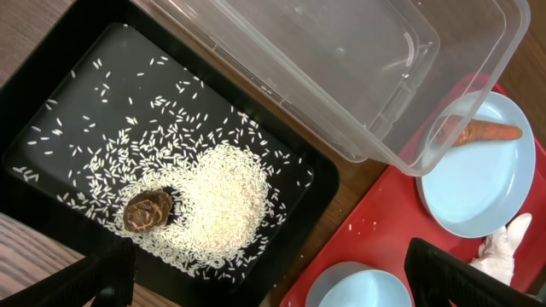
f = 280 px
### Laying a cloth over one half of the frame, left or right, which half leaves the carrot covered?
right

### Sorting detections by x descending, would the black tray at pixel <40, 80> come after or before an object sitting exactly at the image centre?
after

